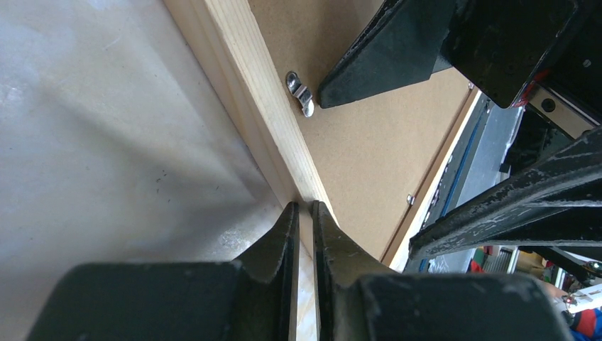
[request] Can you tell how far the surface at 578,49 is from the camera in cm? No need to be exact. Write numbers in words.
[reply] twelve centimetres
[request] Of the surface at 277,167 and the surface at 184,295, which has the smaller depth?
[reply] the surface at 184,295
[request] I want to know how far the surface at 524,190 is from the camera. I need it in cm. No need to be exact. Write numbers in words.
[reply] nine centimetres
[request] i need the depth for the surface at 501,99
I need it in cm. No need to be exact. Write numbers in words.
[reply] fifteen centimetres
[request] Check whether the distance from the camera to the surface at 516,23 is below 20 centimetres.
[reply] yep
